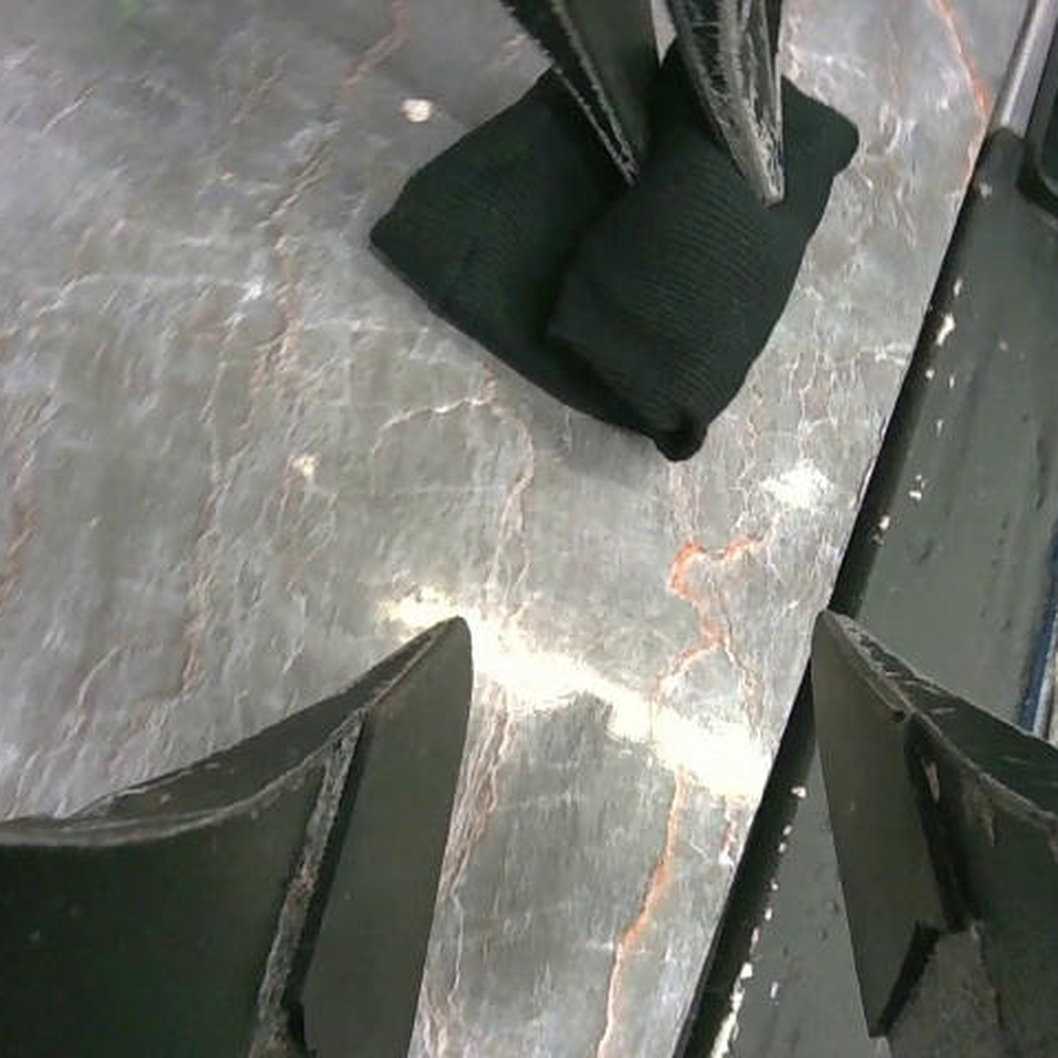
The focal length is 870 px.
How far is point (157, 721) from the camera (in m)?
0.157
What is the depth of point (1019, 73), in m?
0.317
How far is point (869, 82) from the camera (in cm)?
28.4
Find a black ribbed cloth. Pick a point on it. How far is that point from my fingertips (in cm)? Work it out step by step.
Where the fingertips would meet: pixel (642, 640), depth ≈ 14.9 cm
Black ribbed cloth: pixel (631, 298), depth ≈ 18.4 cm
Ahead = object depth − fingertip depth = 18.4 − 14.9 = 3.5 cm
Right of the fingertips ≈ -0.3 cm
Down from the fingertips ≈ -6.8 cm
Straight-line distance = √(ahead² + right² + down²) = √(3.5² + (-0.3)² + (-6.8)²) = 7.7 cm
